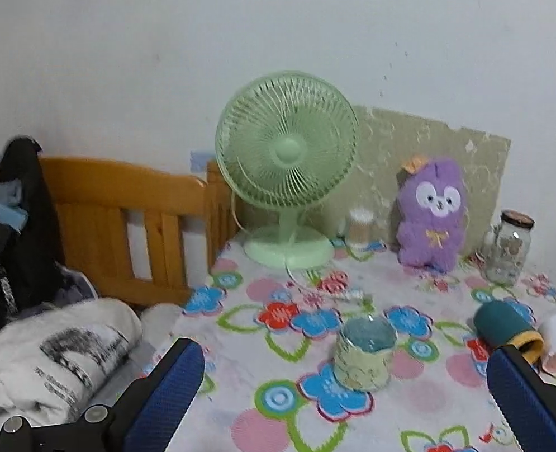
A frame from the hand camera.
What's the length of the vector from pixel column 355, row 373 to the small container at column 360, row 224? Spell it out.
Answer: Fifteen inches.
When you look at this picture and think about how far things are from the camera, which would you say is nearer, pixel column 128, row 163 or the pale green patterned cup at column 365, row 353?
Answer: The pale green patterned cup at column 365, row 353.
Which is nearer in depth, the small container at column 360, row 224 or the green fan at column 286, row 165?
Answer: The green fan.
Taking depth into account, what's the distance between the dark teal cup at column 504, row 326 and the purple plush toy at column 432, row 213? Spell it out.
Answer: Eleven inches.
What's the camera depth reading for the dark teal cup at column 504, row 326? Spell it out.
Answer: Fourteen inches.
Tell me the distance from the camera to pixel column 316, row 9. Spell it out.
Answer: Twenty-three inches.
